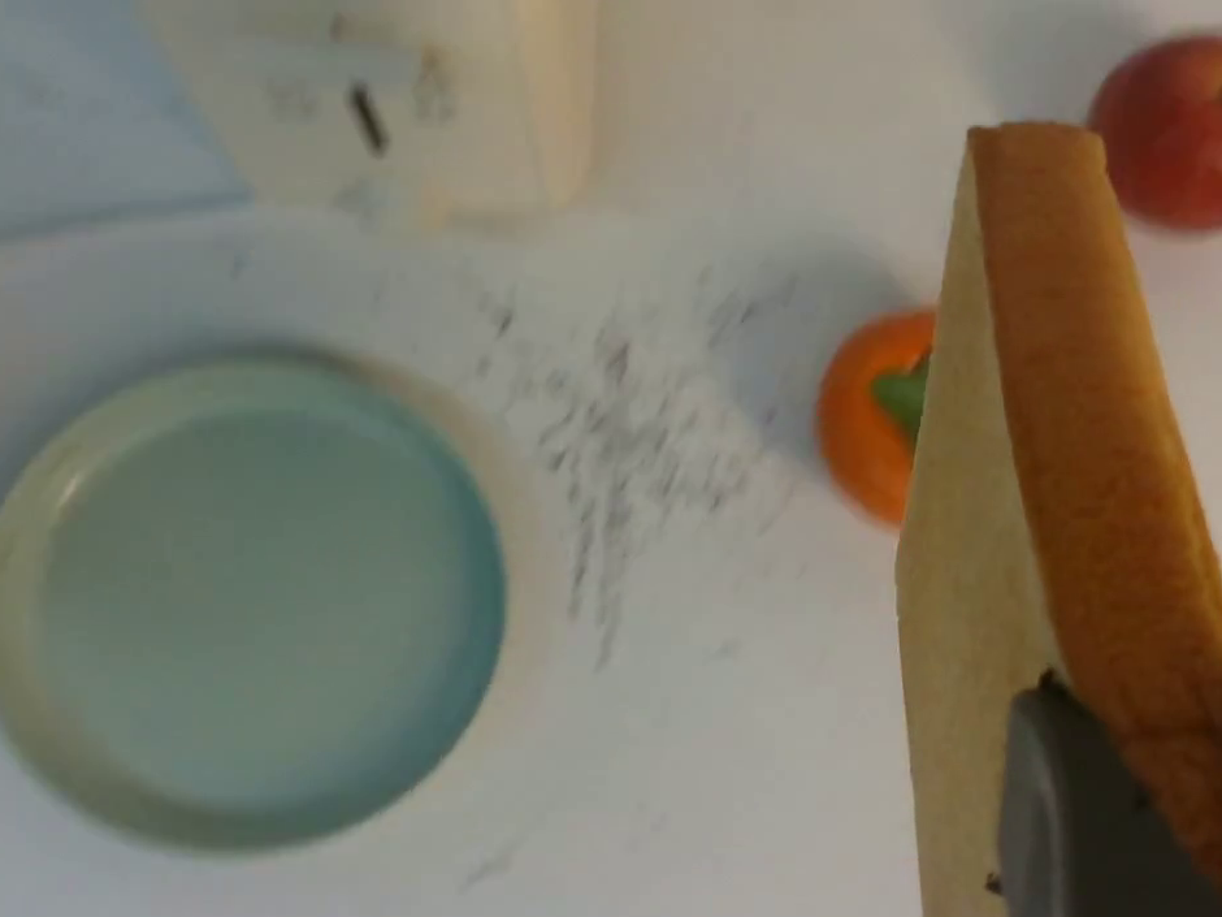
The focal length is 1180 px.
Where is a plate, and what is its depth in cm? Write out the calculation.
Location: (242, 600)
Endpoints: (202, 365), (282, 844)
Size in the image = √((282 − 202)² + (844 − 365)²) = 486 px
Real size ≈ 18.0 cm
Depth = focal length × real size ÷ size in the image = 1180 × 18.0 ÷ 486 = 43.7 cm
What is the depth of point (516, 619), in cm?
43.9
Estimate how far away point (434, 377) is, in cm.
46.2
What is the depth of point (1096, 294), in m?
0.14
